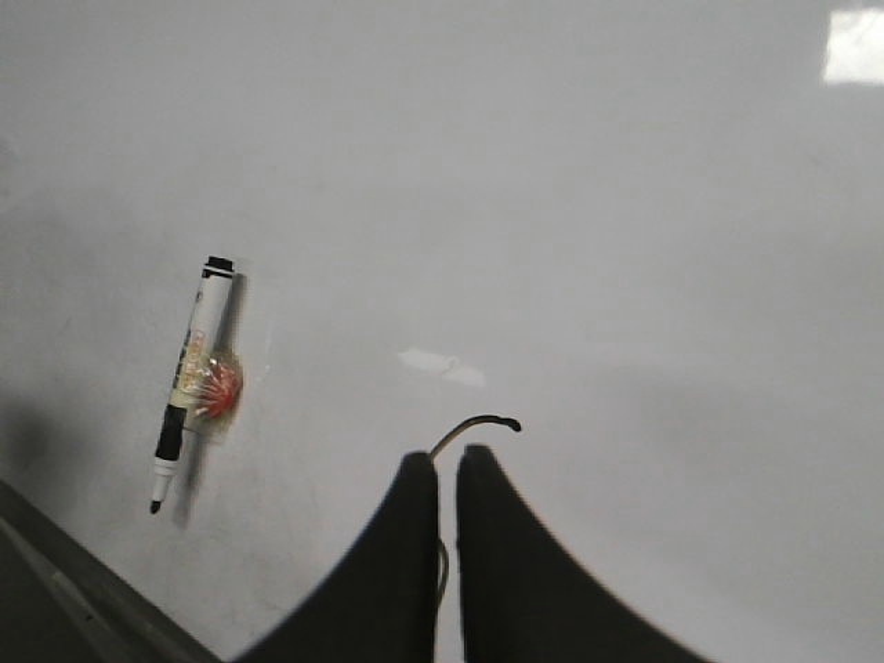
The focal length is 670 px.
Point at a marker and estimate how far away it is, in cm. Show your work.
Location: (216, 282)
Endpoints: (158, 510), (220, 259)
Apparent size = sqrt((220 - 158)^2 + (510 - 259)^2) = 259 px
Physical size: about 13.9 cm
Distance from the camera = focal length * physical size / apparent size = 670 * 13.9 / 259 = 36.0 cm
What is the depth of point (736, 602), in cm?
21.9
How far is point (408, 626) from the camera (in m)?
0.07
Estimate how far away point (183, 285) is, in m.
0.41
